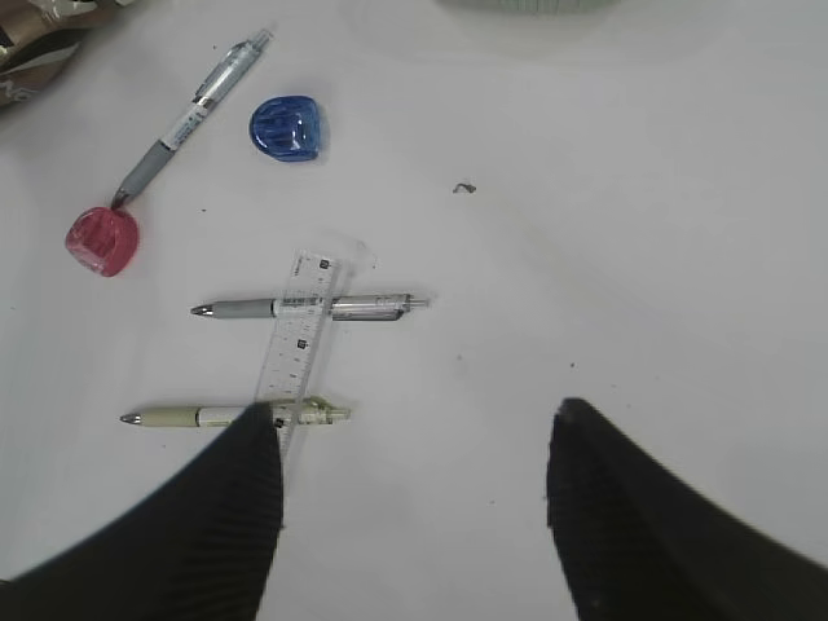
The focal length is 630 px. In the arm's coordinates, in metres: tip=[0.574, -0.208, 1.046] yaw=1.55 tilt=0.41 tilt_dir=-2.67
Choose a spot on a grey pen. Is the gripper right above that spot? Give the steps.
Grey pen: pixel (246, 52)
Where the gripper would land: (489, 299)
Error right in the image ≈ -0.150 m
Error up in the image ≈ 0.152 m
Image right, in the arm's axes = (cos(yaw), sin(yaw)) = (cos(1.55), sin(1.55)) = (0.021, 1.000)
Image up, in the arm's axes = (-sin(yaw), cos(yaw)) = (-1.000, 0.021)
Move = error right × image right + error up × image up = -0.150 × (0.021, 1.000) + 0.152 × (-1.000, 0.021) = (-0.155, -0.147) m
Target = tip + move = (0.574, -0.208) + (-0.155, -0.147) = (0.419, -0.355) m
Distance to move = √((-0.155)² + (-0.147)²) = 0.214 m
Lined up (within 0.02 m)? 0.214 ≥ 0.02, so no
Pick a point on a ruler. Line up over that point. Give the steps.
Ruler: pixel (312, 281)
Where the gripper would land: (489, 299)
Error right in the image ≈ -0.106 m
Error up in the image ≈ 0.011 m
Image right, in the arm's axes = (cos(yaw), sin(yaw)) = (cos(1.55), sin(1.55)) = (0.021, 1.000)
Image up, in the arm's axes = (-sin(yaw), cos(yaw)) = (-1.000, 0.021)
Move = error right × image right + error up × image up = -0.106 × (0.021, 1.000) + 0.011 × (-1.000, 0.021) = (-0.013, -0.106) m
Target = tip + move = (0.574, -0.208) + (-0.013, -0.106) = (0.561, -0.314) m
Distance to move = √((-0.013)² + (-0.106)²) = 0.107 m
Lined up to begin with (within 0.02 m)? 0.107 ≥ 0.02, so no
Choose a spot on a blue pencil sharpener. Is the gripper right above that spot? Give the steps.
Blue pencil sharpener: pixel (286, 126)
Where the gripper would land: (489, 299)
Error right in the image ≈ -0.120 m
Error up in the image ≈ 0.104 m
Image right, in the arm's axes = (cos(yaw), sin(yaw)) = (cos(1.55), sin(1.55)) = (0.021, 1.000)
Image up, in the arm's axes = (-sin(yaw), cos(yaw)) = (-1.000, 0.021)
Move = error right × image right + error up × image up = -0.120 × (0.021, 1.000) + 0.104 × (-1.000, 0.021) = (-0.107, -0.118) m
Target = tip + move = (0.574, -0.208) + (-0.107, -0.118) = (0.467, -0.326) m
Distance to move = √((-0.107)² + (-0.118)²) = 0.159 m
Lined up (within 0.02 m)? 0.159 ≥ 0.02, so no
